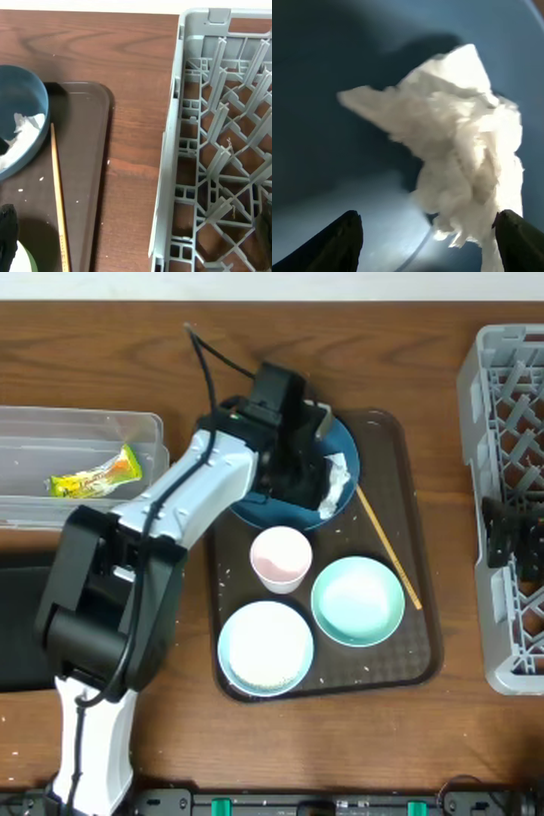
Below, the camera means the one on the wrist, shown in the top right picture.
Prompt: Q: lateral offset of the crumpled white tissue seen at column 462, row 144 from the end effector's fingertips. Measure in cm.
Response: Right: 1.5 cm

Prompt: What advance is still needed to bring the fingertips level with the crumpled white tissue seen at column 462, row 144 in cm?
Response: 1.5 cm

